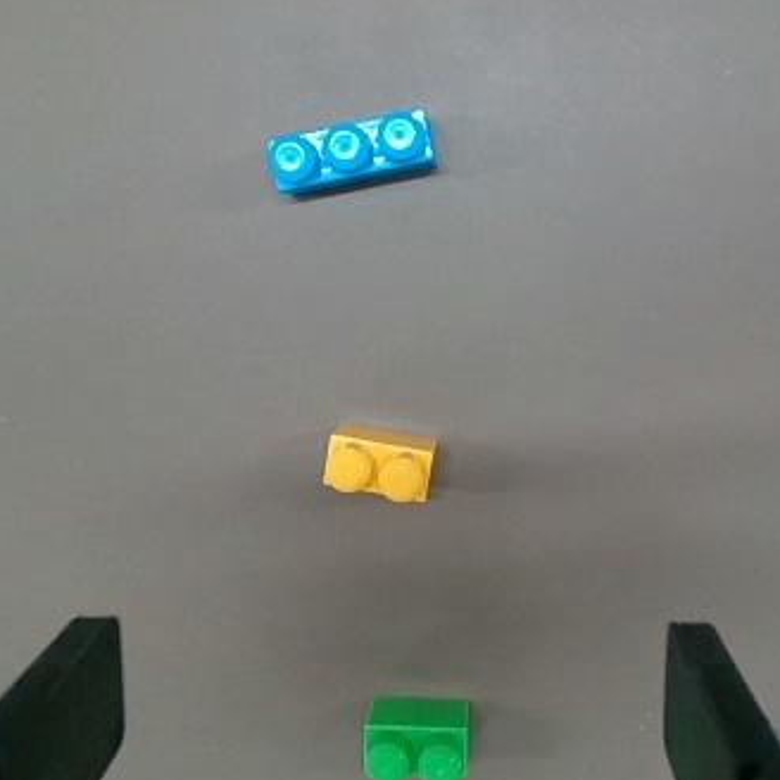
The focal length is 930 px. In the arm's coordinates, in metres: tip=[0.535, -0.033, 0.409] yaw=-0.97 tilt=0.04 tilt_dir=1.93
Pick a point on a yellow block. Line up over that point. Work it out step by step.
Yellow block: pixel (388, 462)
Spot straight below the gripper: (469, 340)
Offset right in the image ≈ -0.048 m
Offset up in the image ≈ -0.064 m
Image right, in the arm's axes = (cos(yaw), sin(yaw)) = (cos(-0.97), sin(-0.97)) = (0.565, -0.825)
Image up, in the arm's axes = (-sin(yaw), cos(yaw)) = (0.825, 0.565)
Move = offset right × image right + offset up × image up = -0.048 × (0.565, -0.825) + (-0.064) × (0.825, 0.565) = (-0.080, 0.003) m
Goal = tip + move = (0.535, -0.033) + (-0.080, 0.003) = (0.455, -0.030) m
Length of the move = √((-0.080)² + 0.003²) = 0.080 m
Lined up before moving (within 0.02 m)? 0.080 ≥ 0.02, so no
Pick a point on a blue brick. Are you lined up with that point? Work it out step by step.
Blue brick: pixel (388, 146)
Spot straight below the gripper: (469, 340)
Offset right in the image ≈ -0.043 m
Offset up in the image ≈ 0.119 m
Image right, in the arm's axes = (cos(yaw), sin(yaw)) = (cos(-0.97), sin(-0.97)) = (0.565, -0.825)
Image up, in the arm's axes = (-sin(yaw), cos(yaw)) = (0.825, 0.565)
Move = offset right × image right + offset up × image up = -0.043 × (0.565, -0.825) + 0.119 × (0.825, 0.565) = (0.074, 0.103) m
Goal = tip + move = (0.535, -0.033) + (0.074, 0.103) = (0.609, 0.070) m
Length of the move = √(0.074² + 0.103²) = 0.127 m
Lined up (within 0.02 m)? 0.127 ≥ 0.02, so no
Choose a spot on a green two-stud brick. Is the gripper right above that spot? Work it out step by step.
Green two-stud brick: pixel (414, 736)
Spot straight below the gripper: (469, 340)
Offset right in the image ≈ -0.037 m
Offset up in the image ≈ -0.235 m
Image right, in the arm's axes = (cos(yaw), sin(yaw)) = (cos(-0.97), sin(-0.97)) = (0.565, -0.825)
Image up, in the arm's axes = (-sin(yaw), cos(yaw)) = (0.825, 0.565)
Move = offset right × image right + offset up × image up = -0.037 × (0.565, -0.825) + (-0.235) × (0.825, 0.565) = (-0.215, -0.102) m
Goal = tip + move = (0.535, -0.033) + (-0.215, -0.102) = (0.320, -0.135) m
Length of the move = √((-0.215)² + (-0.102)²) = 0.238 m
Lined up (within 0.02 m)? 0.238 ≥ 0.02, so no
